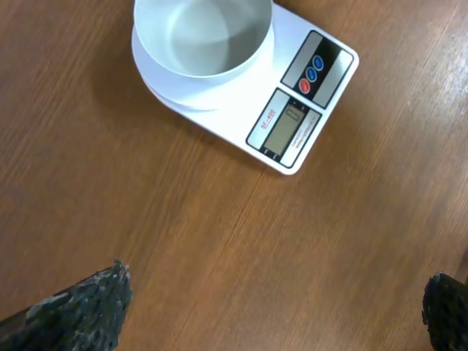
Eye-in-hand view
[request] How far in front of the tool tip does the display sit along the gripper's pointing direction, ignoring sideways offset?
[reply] The fingertips would draw even with the display after a forward move of 25.3 cm.
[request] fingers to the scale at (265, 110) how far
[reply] The gap from the gripper tips to the scale is around 25.3 cm.
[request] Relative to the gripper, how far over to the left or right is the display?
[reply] The TCP must translate sideways to align with the display, by 1.0 cm to the right.
